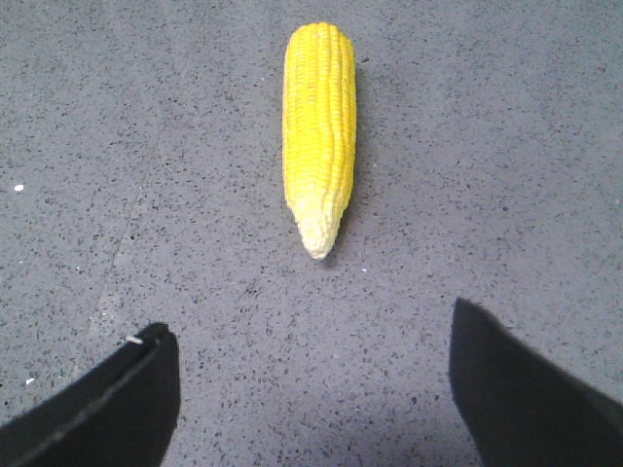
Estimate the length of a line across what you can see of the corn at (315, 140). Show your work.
Real size ~ 4.4 cm
Edge pixels: (283, 140), (354, 140)
Apparent size = 354 - 283 = 71 px
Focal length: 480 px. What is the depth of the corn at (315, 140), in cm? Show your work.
Distance from the camera = focal length * real size / apparent size = 480 * 4.4 / 71 = 29.7 cm
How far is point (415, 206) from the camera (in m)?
0.31
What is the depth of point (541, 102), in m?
0.37
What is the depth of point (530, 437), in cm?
8.2
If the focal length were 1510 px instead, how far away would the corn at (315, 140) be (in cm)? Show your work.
Distance from the camera = focal length * real size / apparent size = 1510 * 4.4 / 71 = 93.6 cm
